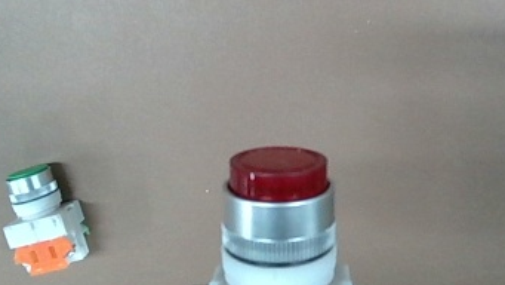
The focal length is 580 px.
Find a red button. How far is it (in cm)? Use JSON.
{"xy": [277, 174], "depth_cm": 13.1}
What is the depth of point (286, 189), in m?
0.13
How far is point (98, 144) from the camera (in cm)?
36.3
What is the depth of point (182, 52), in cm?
35.3
